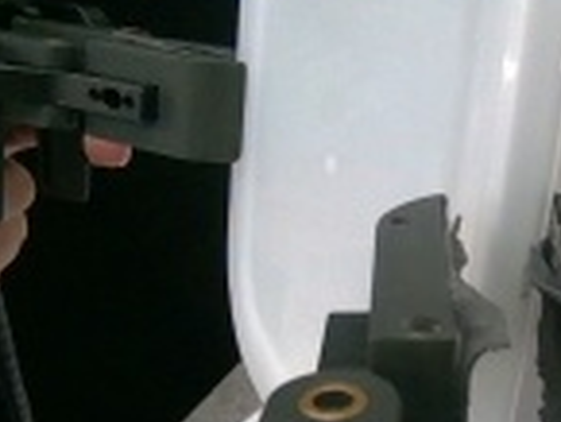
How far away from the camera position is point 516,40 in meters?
0.10

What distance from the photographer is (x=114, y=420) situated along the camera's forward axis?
1434 millimetres

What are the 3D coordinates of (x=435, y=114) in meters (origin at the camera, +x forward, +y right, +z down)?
(0.135, 0.025, -0.016)

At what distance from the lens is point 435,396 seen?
7.5 centimetres

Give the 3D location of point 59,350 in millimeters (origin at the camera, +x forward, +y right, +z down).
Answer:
(1342, -323, 211)

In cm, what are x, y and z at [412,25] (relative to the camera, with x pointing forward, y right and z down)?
(14.1, 2.3, -3.1)

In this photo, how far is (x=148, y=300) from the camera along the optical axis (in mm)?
1381

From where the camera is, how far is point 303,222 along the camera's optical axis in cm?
19.0

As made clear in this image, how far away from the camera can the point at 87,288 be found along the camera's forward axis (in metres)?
1.32

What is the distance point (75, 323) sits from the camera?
4.385 ft

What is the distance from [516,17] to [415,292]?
37mm

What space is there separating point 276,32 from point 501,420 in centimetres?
11.3

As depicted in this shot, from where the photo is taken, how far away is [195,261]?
4.568ft

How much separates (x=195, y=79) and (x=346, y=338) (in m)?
0.12

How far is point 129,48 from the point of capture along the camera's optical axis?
20.2cm
